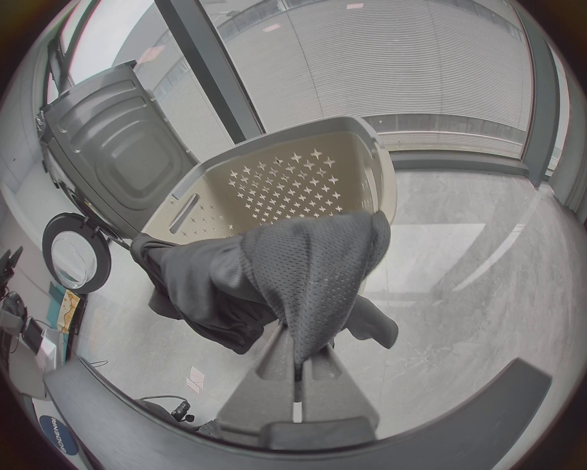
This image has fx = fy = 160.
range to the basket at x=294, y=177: 33 cm
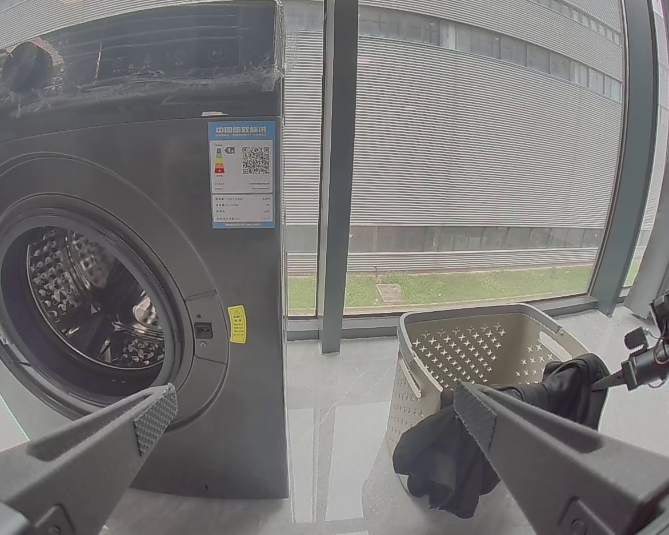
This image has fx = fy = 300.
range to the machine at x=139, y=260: 30 cm
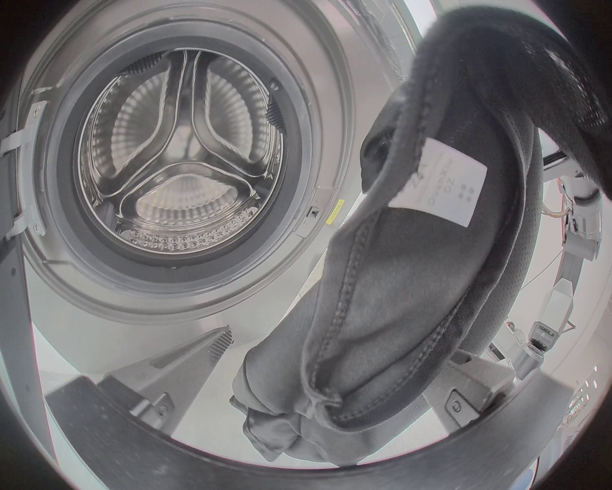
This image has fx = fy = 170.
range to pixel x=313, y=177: 24 cm
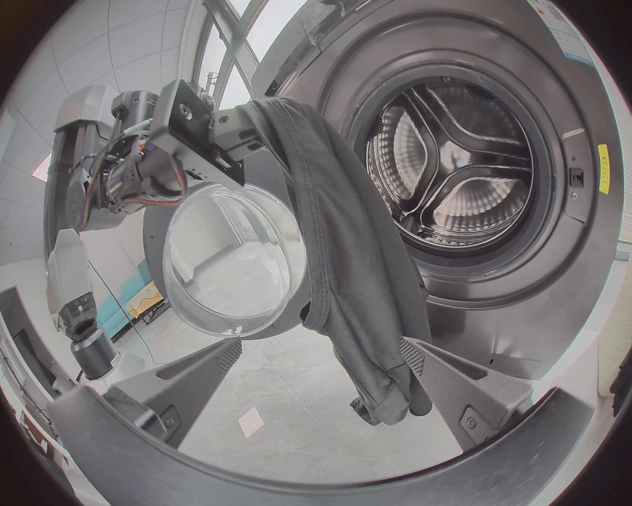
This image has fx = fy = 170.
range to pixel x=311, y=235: 10 cm
